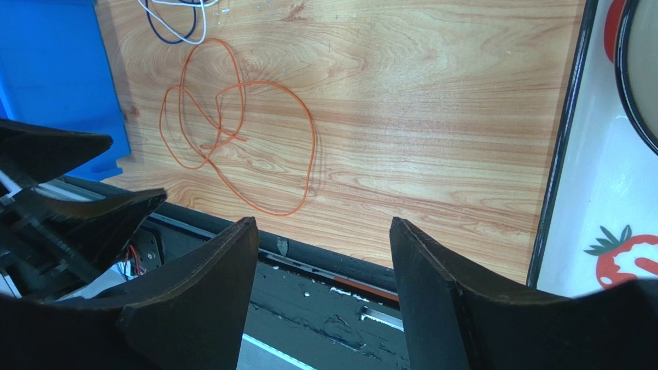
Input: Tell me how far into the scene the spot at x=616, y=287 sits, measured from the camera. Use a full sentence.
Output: Relative to the camera, the spot at x=616, y=287 sits at a depth of 37 millimetres.
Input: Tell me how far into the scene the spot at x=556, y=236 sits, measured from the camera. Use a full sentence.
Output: Relative to the camera, the spot at x=556, y=236 sits at a depth of 212 millimetres.
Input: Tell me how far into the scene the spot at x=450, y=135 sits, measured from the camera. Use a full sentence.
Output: Relative to the camera, the spot at x=450, y=135 sits at a depth of 239 millimetres.
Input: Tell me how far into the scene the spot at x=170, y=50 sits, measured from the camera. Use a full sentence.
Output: Relative to the camera, the spot at x=170, y=50 sits at a depth of 355 millimetres.
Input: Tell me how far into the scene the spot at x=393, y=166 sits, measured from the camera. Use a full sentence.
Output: Relative to the camera, the spot at x=393, y=166 sits at a depth of 269 millimetres.
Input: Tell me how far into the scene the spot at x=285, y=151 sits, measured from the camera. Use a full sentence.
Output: Relative to the camera, the spot at x=285, y=151 sits at a depth of 318 millimetres.
